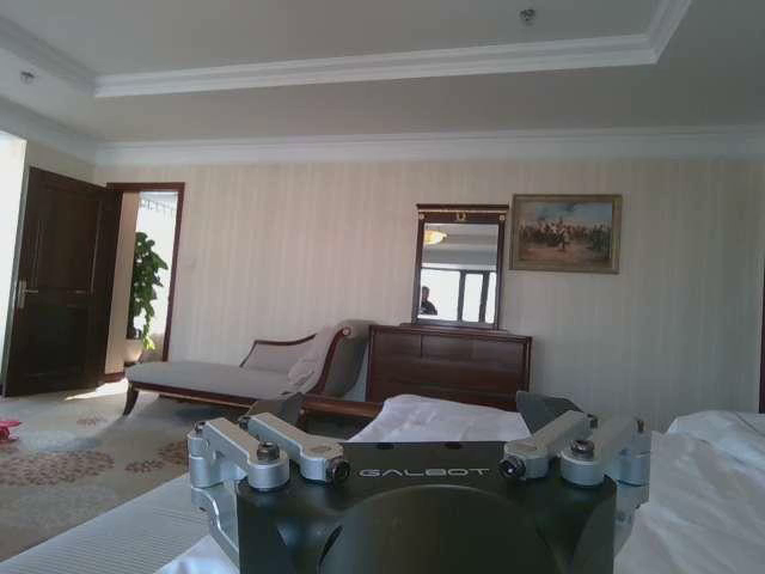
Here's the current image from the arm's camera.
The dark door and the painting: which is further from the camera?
dark door
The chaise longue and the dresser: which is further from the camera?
chaise longue
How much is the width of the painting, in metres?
0.79
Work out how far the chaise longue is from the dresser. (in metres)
1.72
